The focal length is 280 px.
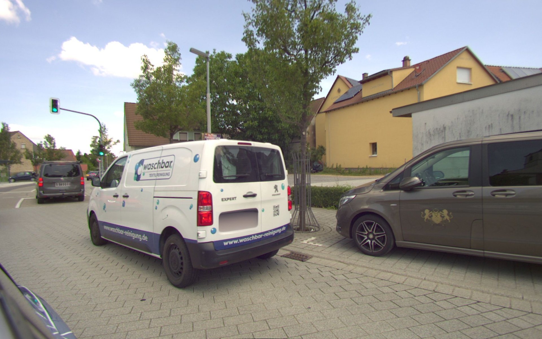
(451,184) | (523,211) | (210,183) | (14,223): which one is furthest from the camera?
(14,223)

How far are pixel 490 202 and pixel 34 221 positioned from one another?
11.6m

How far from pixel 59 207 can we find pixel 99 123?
10.7 metres

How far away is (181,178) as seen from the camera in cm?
358

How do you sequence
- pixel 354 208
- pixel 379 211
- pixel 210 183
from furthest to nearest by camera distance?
pixel 354 208 → pixel 379 211 → pixel 210 183

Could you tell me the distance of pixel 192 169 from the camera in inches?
136

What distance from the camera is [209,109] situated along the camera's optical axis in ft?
30.8

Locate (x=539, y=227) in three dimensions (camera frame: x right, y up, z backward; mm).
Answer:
(3307, -693, -3410)

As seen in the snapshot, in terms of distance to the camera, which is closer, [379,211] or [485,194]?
[485,194]

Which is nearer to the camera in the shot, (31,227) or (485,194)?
(485,194)

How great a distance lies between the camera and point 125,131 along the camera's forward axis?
1508 inches

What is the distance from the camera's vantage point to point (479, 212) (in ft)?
12.4

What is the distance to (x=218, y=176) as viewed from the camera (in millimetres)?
3133

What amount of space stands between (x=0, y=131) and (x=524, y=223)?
8130 cm

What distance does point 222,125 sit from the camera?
107ft

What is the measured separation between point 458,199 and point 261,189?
2883mm

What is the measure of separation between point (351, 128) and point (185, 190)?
26.3 meters

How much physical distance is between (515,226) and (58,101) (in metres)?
24.2

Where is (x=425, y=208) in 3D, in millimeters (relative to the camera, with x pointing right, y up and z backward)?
(2356, -575, -4184)

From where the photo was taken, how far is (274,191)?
3121 millimetres

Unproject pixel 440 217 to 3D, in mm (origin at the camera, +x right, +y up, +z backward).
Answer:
(2506, -683, -4061)

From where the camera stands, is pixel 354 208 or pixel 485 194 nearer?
pixel 485 194

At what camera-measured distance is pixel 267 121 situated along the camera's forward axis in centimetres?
3071
